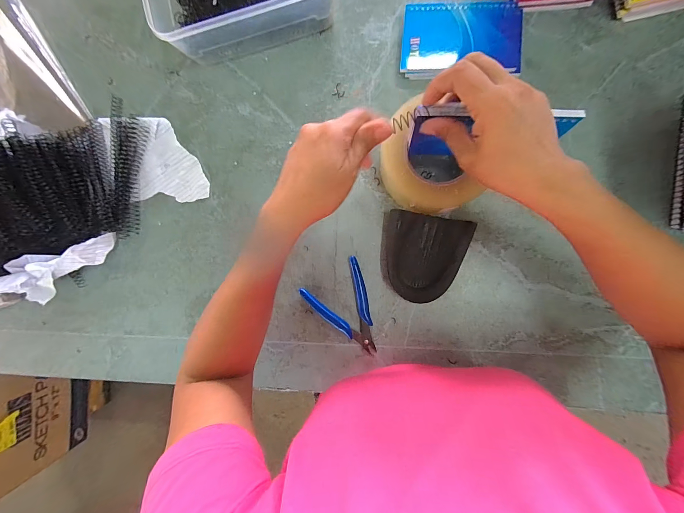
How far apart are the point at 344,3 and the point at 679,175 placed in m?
0.458

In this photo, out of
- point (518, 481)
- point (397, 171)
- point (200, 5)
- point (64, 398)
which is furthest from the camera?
point (64, 398)

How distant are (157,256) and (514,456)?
45.3 centimetres

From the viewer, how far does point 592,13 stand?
35.1cm

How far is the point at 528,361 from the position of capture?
0.351m

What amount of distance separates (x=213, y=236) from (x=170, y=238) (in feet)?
0.204

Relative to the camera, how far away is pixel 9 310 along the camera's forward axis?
43.4 cm

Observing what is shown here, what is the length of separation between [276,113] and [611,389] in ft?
1.793

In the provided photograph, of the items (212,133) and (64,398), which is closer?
(212,133)

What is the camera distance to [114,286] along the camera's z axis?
41.2cm

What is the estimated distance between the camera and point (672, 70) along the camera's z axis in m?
0.334

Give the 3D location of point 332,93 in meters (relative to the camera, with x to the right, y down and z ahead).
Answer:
(-0.013, -0.218, 0.384)

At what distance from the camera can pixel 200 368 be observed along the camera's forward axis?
27.0 cm

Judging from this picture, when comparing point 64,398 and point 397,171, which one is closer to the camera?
point 397,171

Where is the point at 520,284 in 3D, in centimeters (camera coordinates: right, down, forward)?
(22.0, 3.5, 35.4)

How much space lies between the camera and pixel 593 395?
13.60 inches

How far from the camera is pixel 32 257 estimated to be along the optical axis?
1.171 ft

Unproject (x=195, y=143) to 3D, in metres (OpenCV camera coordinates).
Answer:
(-0.207, -0.159, 0.406)

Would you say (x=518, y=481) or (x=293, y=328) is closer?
(x=518, y=481)

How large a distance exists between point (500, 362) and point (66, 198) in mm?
605

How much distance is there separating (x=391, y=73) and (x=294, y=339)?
1.219 feet

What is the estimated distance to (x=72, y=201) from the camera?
38.8cm

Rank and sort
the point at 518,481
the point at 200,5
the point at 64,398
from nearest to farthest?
the point at 518,481 → the point at 200,5 → the point at 64,398
